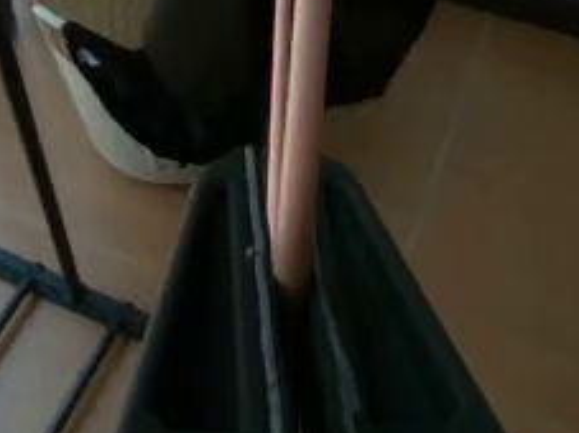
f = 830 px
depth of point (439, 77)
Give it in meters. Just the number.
1.555
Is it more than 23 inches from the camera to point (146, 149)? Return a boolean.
True
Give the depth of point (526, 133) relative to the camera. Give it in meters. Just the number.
1.495
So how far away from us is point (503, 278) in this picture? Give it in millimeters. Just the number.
1343
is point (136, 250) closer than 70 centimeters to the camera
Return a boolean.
False
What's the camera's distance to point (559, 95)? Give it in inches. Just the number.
60.7
